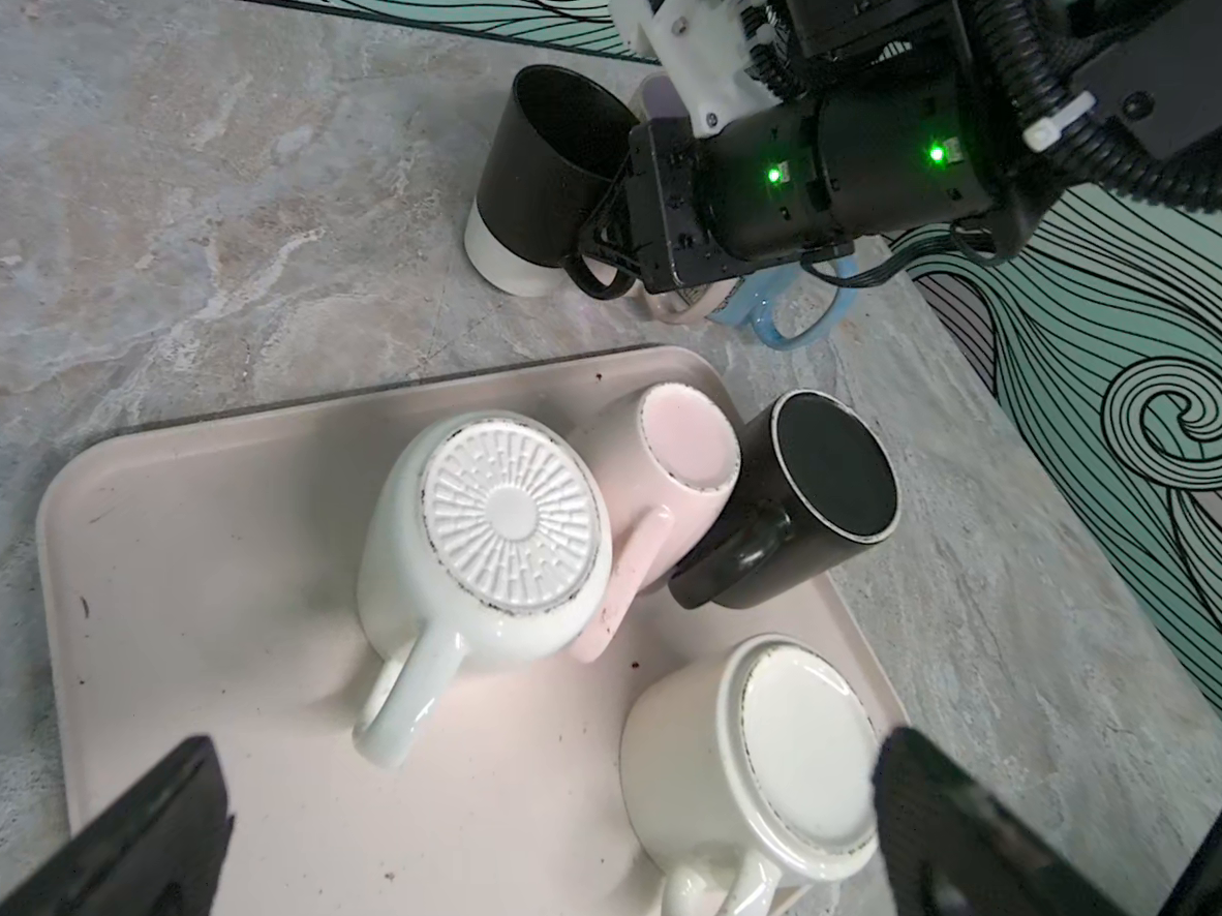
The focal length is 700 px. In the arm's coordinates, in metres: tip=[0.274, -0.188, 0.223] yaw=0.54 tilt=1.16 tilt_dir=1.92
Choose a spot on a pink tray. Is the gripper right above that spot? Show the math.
Pink tray: at (475, 856)
Spot straight below the gripper: (301, 881)
Offset right in the picture: about 0.066 m
Offset up in the picture: about 0.008 m
Picture right, in the arm's axes = (cos(yaw), sin(yaw)) = (cos(0.54), sin(0.54)) = (0.858, 0.514)
Picture up, in the arm's axes = (-sin(yaw), cos(yaw)) = (-0.514, 0.858)
Move = offset right * picture right + offset up * picture up = 0.066 * (0.858, 0.514) + 0.008 * (-0.514, 0.858) = (0.053, 0.041) m
Target = tip + move = (0.274, -0.188) + (0.053, 0.041) = (0.327, -0.147) m
Distance to move = sqrt(0.053^2 + 0.041^2) = 0.067 m
Lined up (within 0.02 m)? 0.067 >= 0.02, so no
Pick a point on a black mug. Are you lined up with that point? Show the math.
Black mug: at (544, 193)
Spot straight below the gripper: (301, 881)
Offset right in the picture: about 0.059 m
Offset up in the picture: about 0.281 m
Picture right, in the arm's axes = (cos(yaw), sin(yaw)) = (cos(0.54), sin(0.54)) = (0.858, 0.514)
Picture up, in the arm's axes = (-sin(yaw), cos(yaw)) = (-0.514, 0.858)
Move = offset right * picture right + offset up * picture up = 0.059 * (0.858, 0.514) + 0.281 * (-0.514, 0.858) = (-0.094, 0.271) m
Target = tip + move = (0.274, -0.188) + (-0.094, 0.271) = (0.180, 0.083) m
Distance to move = sqrt((-0.094)^2 + 0.271^2) = 0.287 m
Lined up (within 0.02 m)? 0.287 >= 0.02, so no
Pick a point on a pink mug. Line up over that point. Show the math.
Pink mug: at (661, 447)
Spot straight below the gripper: (301, 881)
Offset right in the picture: about 0.105 m
Offset up in the picture: about 0.136 m
Picture right, in the arm's axes = (cos(yaw), sin(yaw)) = (cos(0.54), sin(0.54)) = (0.858, 0.514)
Picture up, in the arm's axes = (-sin(yaw), cos(yaw)) = (-0.514, 0.858)
Move = offset right * picture right + offset up * picture up = 0.105 * (0.858, 0.514) + 0.136 * (-0.514, 0.858) = (0.020, 0.171) m
Target = tip + move = (0.274, -0.188) + (0.020, 0.171) = (0.294, -0.017) m
Distance to move = sqrt(0.020^2 + 0.171^2) = 0.172 m
Lined up to begin with (within 0.02 m)? 0.172 >= 0.02, so no
